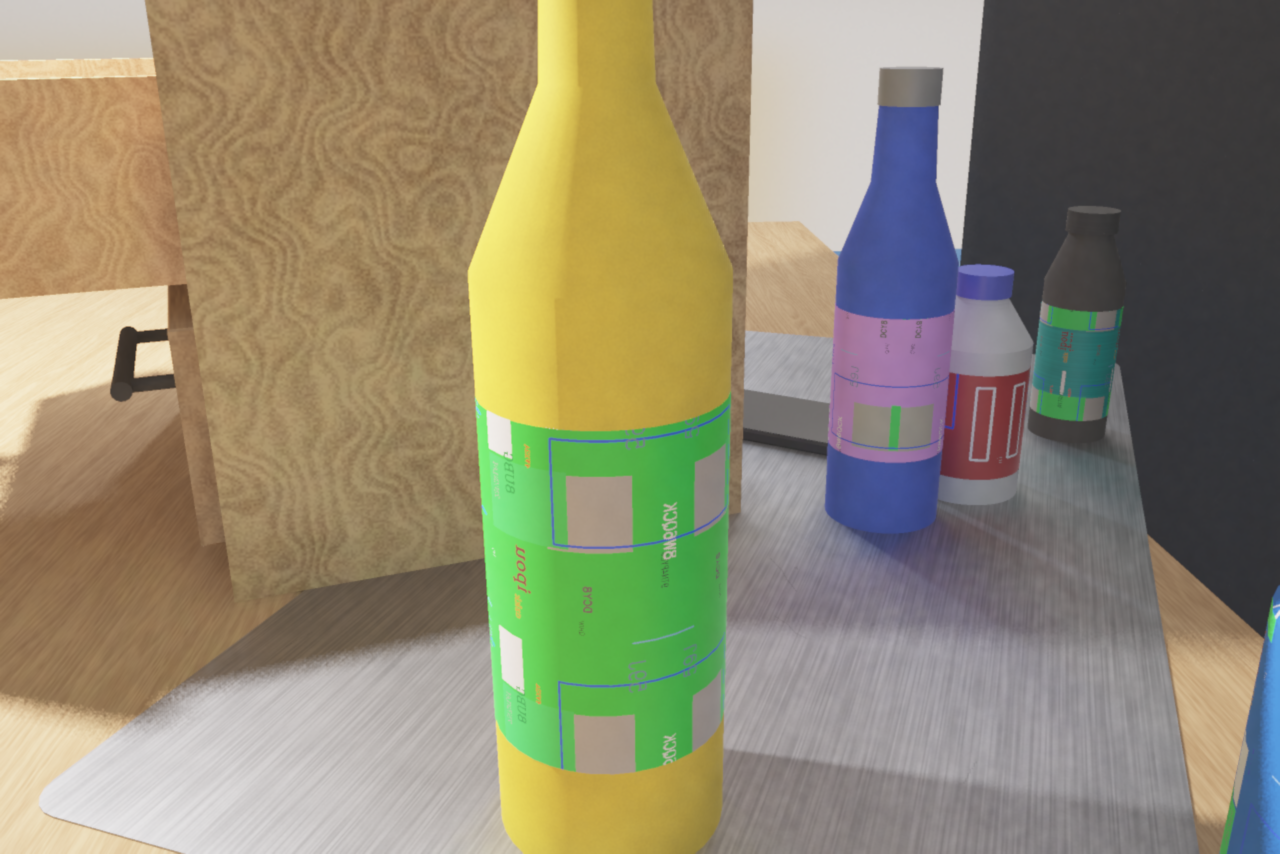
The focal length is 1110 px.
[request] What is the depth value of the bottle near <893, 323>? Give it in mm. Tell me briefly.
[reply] Roughly 545mm from the viewpoint.
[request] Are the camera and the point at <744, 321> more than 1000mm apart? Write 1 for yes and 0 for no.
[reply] 0
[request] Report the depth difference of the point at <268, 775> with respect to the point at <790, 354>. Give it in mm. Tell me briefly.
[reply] -498mm.
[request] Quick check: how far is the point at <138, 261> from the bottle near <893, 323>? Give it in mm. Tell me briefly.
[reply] 348mm
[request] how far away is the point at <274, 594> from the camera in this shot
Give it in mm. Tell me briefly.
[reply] About 525mm from the camera.
